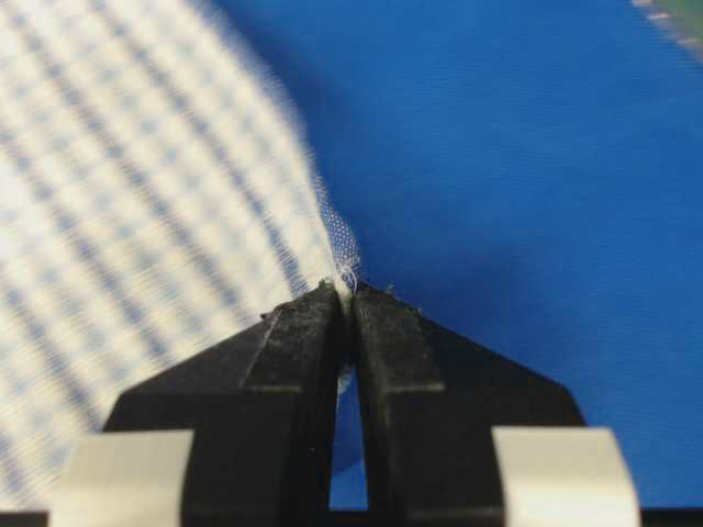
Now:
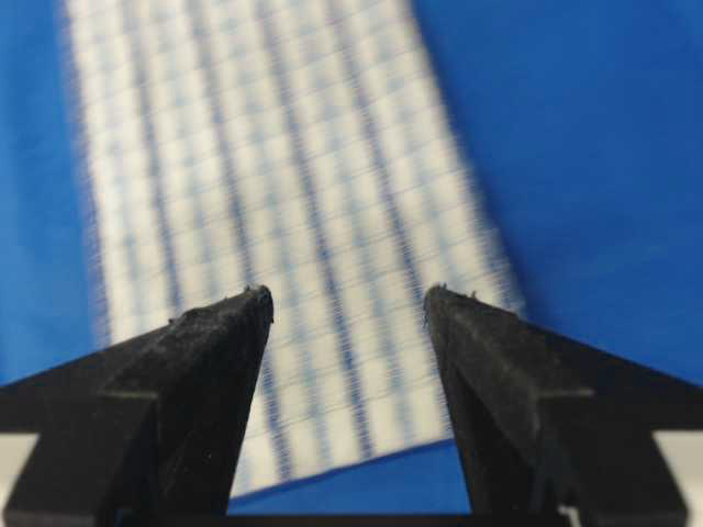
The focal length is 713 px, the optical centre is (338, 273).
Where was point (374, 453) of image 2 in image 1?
out of view
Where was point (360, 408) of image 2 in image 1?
out of view
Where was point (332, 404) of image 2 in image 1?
out of view
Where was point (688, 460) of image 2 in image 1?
on the gripper
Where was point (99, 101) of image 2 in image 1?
out of view
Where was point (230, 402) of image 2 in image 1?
on the gripper
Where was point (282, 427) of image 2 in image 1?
out of view
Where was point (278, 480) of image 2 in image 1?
out of view
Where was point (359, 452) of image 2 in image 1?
out of view
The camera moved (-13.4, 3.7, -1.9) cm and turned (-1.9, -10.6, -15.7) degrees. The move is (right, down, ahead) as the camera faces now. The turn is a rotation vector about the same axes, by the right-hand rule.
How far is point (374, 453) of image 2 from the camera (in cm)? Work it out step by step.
Match in image 1: out of view, so can't triangulate
Depth: about 23.7 cm
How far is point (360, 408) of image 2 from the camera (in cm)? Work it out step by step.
Match in image 1: out of view, so can't triangulate
Depth: about 24.2 cm
